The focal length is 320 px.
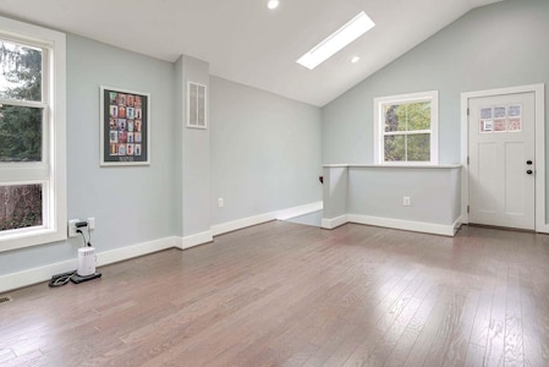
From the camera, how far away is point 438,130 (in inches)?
213

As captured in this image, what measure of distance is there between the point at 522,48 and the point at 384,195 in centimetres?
293

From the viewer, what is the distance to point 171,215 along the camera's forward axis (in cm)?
385

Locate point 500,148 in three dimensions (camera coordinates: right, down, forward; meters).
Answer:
(3.38, -0.55, 4.93)

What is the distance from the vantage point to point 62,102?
2.77 meters

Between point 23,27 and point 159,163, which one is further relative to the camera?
point 159,163

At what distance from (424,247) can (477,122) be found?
2484 millimetres

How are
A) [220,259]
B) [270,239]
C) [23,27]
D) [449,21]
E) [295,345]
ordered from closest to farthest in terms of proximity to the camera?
[295,345]
[23,27]
[220,259]
[270,239]
[449,21]

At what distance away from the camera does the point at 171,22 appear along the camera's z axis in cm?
304

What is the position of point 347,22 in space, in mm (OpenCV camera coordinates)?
(977, -2177, 4141)

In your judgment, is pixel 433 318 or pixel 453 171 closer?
pixel 433 318

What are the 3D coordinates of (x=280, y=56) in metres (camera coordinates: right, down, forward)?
(0.08, -1.81, 4.36)

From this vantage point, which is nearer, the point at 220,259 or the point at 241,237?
the point at 220,259

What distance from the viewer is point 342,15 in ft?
12.9

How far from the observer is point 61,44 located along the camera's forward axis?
272 cm

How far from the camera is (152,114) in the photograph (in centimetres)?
351

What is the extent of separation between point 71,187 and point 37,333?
1349 mm

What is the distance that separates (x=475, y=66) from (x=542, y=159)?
65.2 inches

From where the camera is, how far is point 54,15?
2538mm

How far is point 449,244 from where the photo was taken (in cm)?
411

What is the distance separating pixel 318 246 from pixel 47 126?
10.3 ft

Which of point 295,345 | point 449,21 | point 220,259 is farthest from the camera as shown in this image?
point 449,21

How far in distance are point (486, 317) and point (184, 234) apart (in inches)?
115
